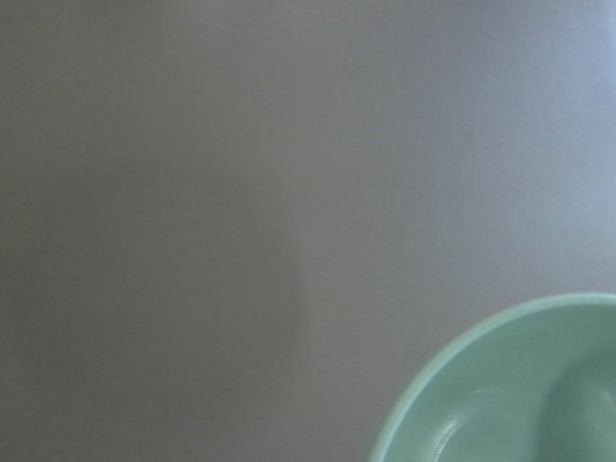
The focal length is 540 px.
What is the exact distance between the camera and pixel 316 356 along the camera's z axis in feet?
0.95

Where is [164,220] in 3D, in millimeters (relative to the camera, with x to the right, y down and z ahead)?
(-72, -5, 273)

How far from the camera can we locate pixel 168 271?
27.0cm

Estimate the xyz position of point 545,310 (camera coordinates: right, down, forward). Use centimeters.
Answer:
(7.7, 2.6, 17.4)

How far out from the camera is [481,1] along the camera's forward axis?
0.37m

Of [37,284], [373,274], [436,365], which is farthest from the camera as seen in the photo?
[373,274]

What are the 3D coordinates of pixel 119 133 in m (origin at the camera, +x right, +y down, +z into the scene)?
(-0.094, -0.049, 0.271)

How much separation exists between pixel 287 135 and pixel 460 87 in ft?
0.41

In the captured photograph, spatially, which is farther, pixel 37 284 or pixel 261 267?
pixel 261 267

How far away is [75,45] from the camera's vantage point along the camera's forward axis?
0.883 feet

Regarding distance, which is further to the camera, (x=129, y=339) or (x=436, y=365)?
(x=129, y=339)

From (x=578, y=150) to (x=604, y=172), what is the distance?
2.8 cm

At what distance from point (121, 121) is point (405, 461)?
0.20 m

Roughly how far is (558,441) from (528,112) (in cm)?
24.4

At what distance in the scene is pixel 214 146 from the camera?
0.29 meters

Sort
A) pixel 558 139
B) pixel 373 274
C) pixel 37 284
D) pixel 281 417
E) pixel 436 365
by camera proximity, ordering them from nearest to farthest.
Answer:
pixel 436 365
pixel 37 284
pixel 281 417
pixel 373 274
pixel 558 139

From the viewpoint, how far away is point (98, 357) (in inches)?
9.97

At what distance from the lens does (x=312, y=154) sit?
307 millimetres

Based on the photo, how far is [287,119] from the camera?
30.4 cm

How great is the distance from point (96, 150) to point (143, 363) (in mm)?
106

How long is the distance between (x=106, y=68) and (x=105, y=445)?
18.2 cm

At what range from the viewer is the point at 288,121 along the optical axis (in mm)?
304
